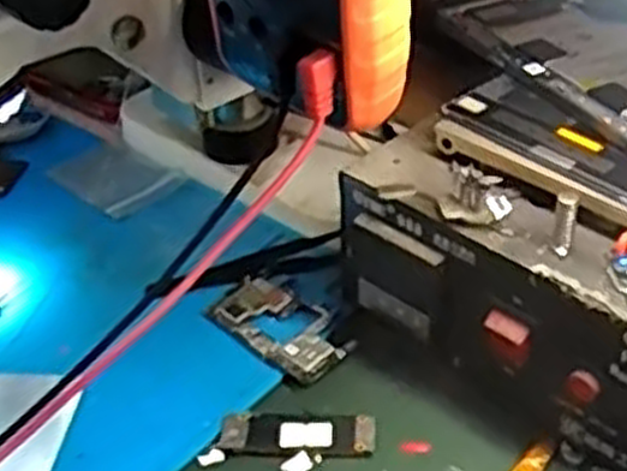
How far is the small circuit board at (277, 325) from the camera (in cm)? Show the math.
Edge pixels: (232, 288), (335, 366)
Real size ≈ 6.3 cm
Apparent size = √((335 - 232)² + (366 - 288)²) = 129 px
Focal length ≈ 960 px
Depth = focal length · real size / apparent size = 960 · 6.3 / 129 = 46.9 cm
